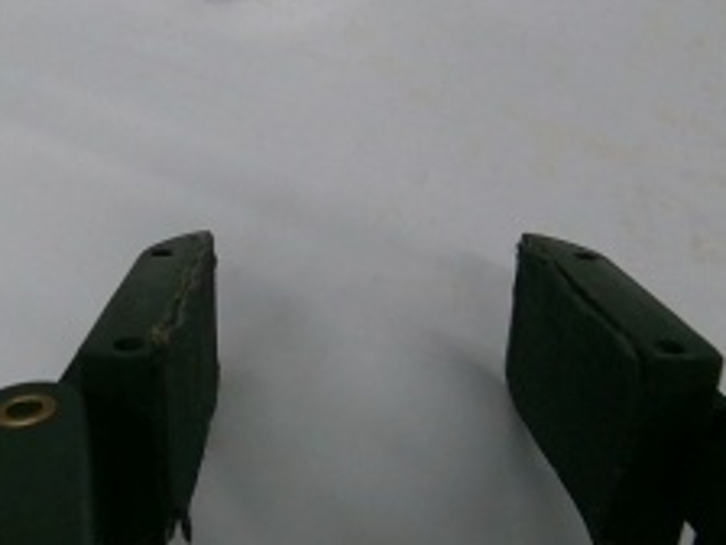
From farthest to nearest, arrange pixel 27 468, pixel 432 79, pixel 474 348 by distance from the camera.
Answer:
1. pixel 432 79
2. pixel 474 348
3. pixel 27 468

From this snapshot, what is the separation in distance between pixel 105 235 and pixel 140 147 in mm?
21

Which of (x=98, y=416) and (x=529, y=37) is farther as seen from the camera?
(x=529, y=37)

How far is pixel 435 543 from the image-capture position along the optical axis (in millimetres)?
101

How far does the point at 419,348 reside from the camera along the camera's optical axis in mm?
116

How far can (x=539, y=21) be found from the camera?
0.159 m

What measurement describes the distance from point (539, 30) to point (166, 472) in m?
0.129

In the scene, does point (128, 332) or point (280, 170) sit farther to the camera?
point (280, 170)

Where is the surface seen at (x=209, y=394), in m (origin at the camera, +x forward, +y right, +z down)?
(0.092, -0.020, 0.016)

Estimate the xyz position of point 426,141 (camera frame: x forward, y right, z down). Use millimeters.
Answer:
(139, 12, -26)

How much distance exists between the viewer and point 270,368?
4.41 inches

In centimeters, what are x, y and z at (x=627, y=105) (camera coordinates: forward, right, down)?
(14.7, 5.3, -3.4)

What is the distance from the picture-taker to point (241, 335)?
114mm

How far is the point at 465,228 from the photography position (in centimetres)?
12.9

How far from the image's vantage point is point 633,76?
0.151 metres

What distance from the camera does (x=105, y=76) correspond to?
14.1 cm

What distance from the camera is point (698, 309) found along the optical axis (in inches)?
4.86

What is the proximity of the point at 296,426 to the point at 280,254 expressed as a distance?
31 millimetres

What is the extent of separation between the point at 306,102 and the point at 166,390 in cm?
8.8

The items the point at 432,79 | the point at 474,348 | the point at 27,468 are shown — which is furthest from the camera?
the point at 432,79

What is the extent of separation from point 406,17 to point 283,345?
8.3cm

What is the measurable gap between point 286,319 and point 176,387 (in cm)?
4.6

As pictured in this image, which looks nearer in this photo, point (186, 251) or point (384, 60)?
point (186, 251)
